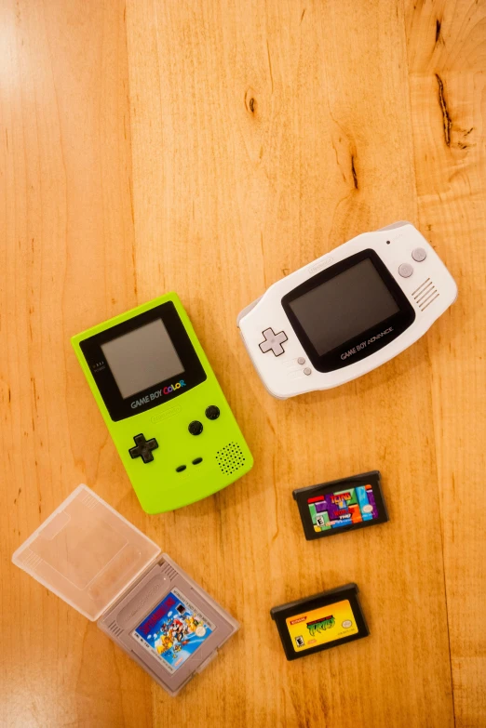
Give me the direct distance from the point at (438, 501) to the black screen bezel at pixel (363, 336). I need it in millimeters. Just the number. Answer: 130
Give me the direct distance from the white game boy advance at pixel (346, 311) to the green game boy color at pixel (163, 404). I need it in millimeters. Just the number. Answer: 137
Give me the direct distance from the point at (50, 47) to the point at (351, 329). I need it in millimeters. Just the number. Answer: 287
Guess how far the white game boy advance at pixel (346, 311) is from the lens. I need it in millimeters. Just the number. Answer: 573
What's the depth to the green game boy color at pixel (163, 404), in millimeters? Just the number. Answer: 585
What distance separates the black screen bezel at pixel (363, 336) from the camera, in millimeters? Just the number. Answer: 573
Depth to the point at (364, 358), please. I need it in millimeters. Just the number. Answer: 575
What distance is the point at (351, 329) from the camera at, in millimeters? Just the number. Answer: 573
